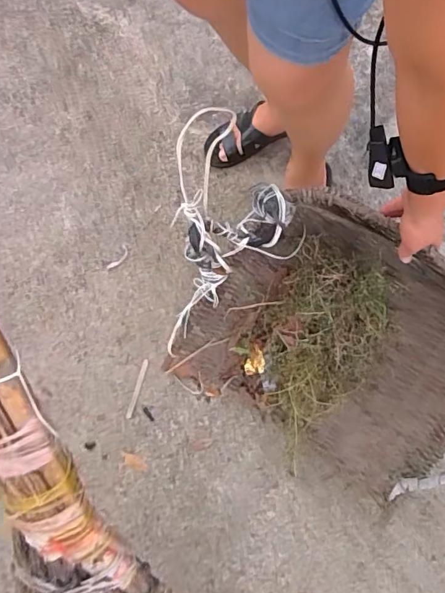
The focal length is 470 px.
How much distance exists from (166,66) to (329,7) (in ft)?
2.58

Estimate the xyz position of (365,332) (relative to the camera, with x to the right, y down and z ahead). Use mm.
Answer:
(219, 52, 694)

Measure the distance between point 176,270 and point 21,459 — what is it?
0.54 metres

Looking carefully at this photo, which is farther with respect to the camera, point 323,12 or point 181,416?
point 181,416

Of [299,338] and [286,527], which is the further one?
[286,527]

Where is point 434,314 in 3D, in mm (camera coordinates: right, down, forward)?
(365, 30, 766)

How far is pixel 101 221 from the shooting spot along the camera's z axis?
1085mm

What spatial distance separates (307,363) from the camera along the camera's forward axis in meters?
0.72

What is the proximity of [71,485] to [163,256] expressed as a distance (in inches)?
20.81

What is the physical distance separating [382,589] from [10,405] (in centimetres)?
72.1

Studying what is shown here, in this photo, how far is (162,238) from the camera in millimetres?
1050

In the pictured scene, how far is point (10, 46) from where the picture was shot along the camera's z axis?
1220mm

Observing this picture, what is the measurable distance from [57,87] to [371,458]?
108.4 centimetres

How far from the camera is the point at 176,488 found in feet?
3.15

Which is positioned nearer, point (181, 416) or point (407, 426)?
point (407, 426)

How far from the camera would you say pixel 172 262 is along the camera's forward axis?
1.04 meters

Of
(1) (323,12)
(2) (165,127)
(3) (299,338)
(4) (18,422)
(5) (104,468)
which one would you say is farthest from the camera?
(2) (165,127)

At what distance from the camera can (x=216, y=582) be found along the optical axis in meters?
0.92

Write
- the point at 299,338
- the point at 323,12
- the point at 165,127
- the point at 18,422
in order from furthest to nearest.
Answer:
the point at 165,127 → the point at 299,338 → the point at 18,422 → the point at 323,12

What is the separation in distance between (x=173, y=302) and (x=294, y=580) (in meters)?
0.56

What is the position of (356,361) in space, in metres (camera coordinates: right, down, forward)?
(0.210, 0.097, 0.717)

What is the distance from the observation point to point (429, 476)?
67.2cm

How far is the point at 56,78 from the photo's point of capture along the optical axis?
3.858 feet
